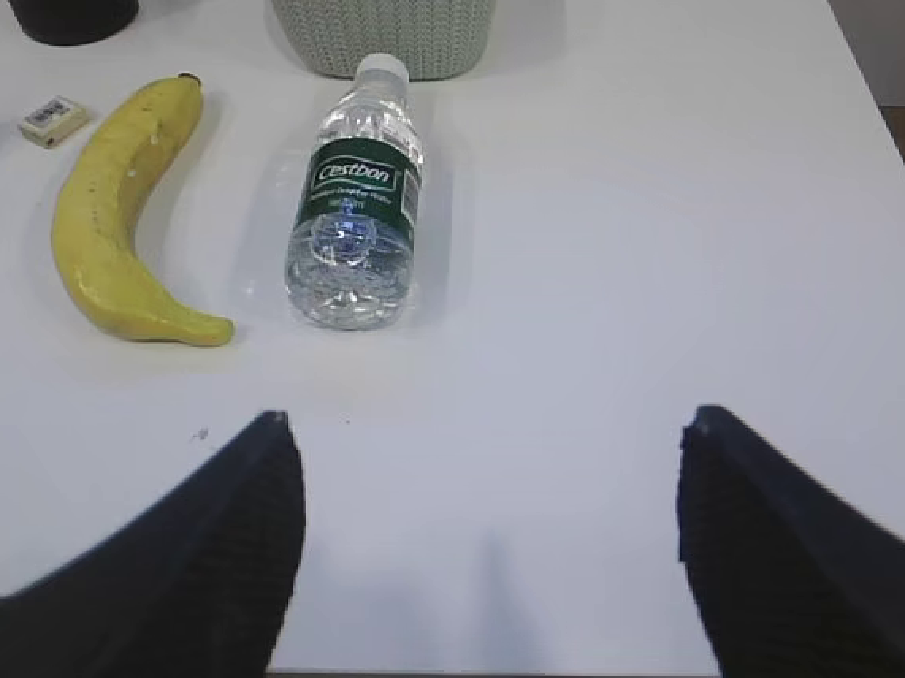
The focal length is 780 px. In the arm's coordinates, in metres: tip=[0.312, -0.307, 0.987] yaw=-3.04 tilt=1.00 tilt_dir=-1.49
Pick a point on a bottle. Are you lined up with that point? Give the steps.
Bottle: pixel (358, 205)
Where the gripper would land, going straight down: (461, 641)
Offset right in the image ≈ -0.051 m
Offset up in the image ≈ 0.184 m
Image right, in the arm's axes = (cos(yaw), sin(yaw)) = (cos(-3.04), sin(-3.04)) = (-0.995, -0.101)
Image up, in the arm's axes = (-sin(yaw), cos(yaw)) = (0.101, -0.995)
Move = offset right × image right + offset up × image up = -0.051 × (-0.995, -0.101) + 0.184 × (0.101, -0.995) = (0.069, -0.178) m
New position = tip + move = (0.312, -0.307) + (0.069, -0.178) = (0.381, -0.485) m
Distance to move = √(0.069² + (-0.178)²) = 0.191 m
Lined up (within 0.02 m)? 0.191 ≥ 0.02, so no
